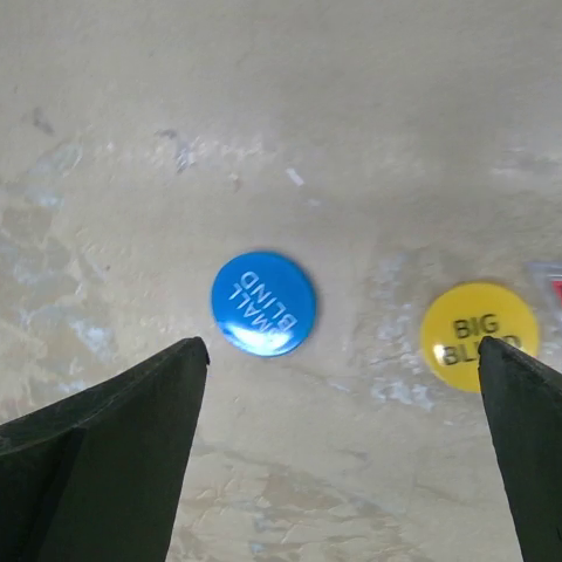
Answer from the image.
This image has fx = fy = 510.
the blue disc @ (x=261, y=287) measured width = 5.0 cm.
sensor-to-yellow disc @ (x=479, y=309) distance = 21.5 cm.
